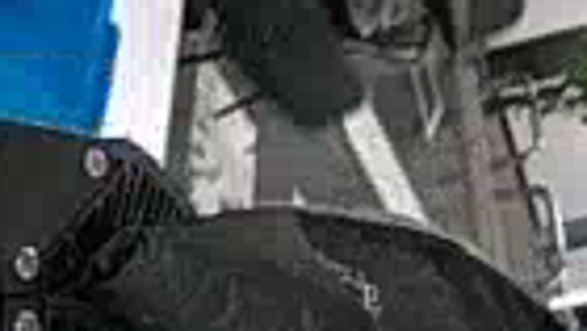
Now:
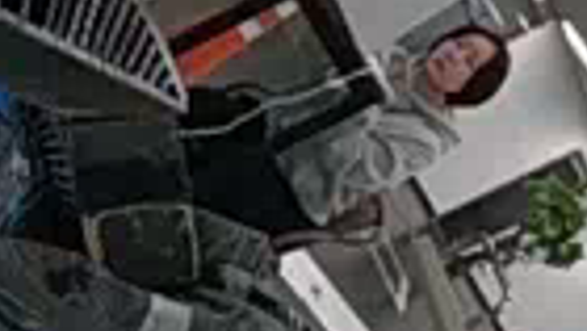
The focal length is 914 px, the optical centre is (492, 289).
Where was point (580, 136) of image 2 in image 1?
out of view
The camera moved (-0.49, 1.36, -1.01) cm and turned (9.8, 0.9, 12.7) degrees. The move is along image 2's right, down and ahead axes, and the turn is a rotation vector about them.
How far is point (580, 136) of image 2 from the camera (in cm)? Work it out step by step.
In image 1: out of view, so can't triangulate
Depth by eye ≈ 857.0 cm
